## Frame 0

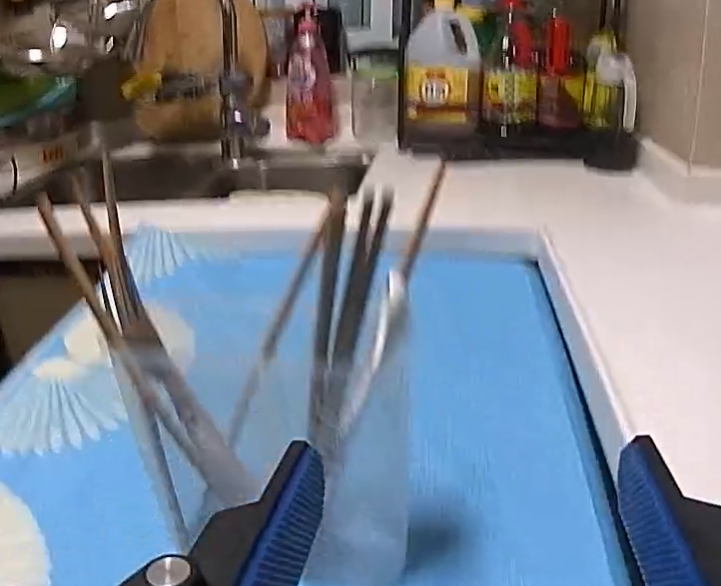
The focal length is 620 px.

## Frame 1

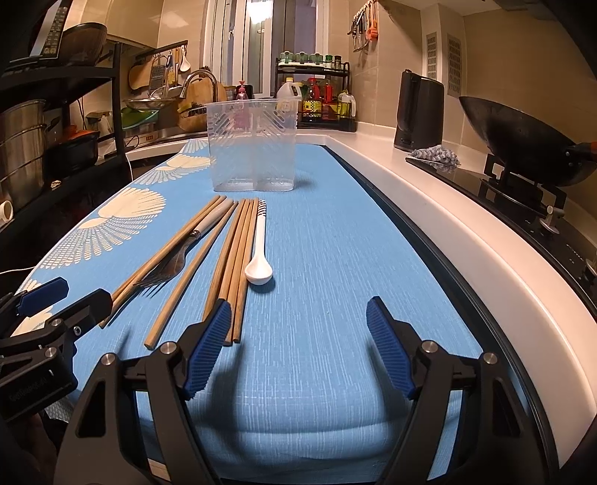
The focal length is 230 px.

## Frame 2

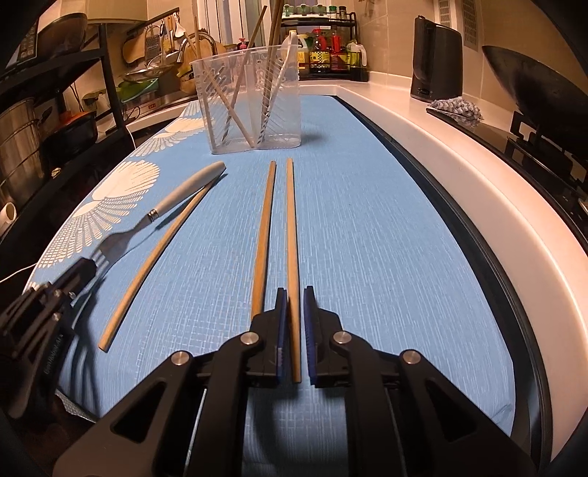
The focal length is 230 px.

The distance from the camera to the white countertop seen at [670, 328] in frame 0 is 460 mm.
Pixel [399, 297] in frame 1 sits 170 mm from the camera.
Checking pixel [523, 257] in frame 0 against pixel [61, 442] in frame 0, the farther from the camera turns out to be pixel [523, 257] in frame 0.
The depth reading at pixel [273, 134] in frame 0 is 1218 mm.
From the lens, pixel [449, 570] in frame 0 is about 326 mm away.
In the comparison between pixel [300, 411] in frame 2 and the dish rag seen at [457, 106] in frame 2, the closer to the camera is pixel [300, 411] in frame 2.
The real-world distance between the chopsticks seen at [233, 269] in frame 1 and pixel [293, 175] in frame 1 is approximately 234 mm.
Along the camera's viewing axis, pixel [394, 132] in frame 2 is 270 mm out.
